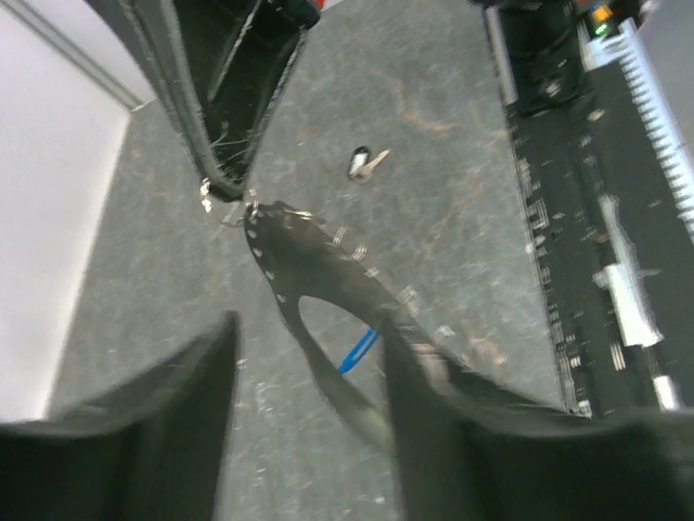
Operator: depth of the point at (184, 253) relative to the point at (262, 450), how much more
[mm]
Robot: about 197 mm
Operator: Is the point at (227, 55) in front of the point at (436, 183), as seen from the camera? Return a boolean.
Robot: true
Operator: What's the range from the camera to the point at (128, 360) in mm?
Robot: about 634 mm
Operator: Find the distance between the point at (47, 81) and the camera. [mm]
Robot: about 827 mm
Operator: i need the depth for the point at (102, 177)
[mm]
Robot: about 887 mm
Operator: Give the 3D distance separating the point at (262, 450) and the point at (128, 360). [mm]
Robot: about 273 mm
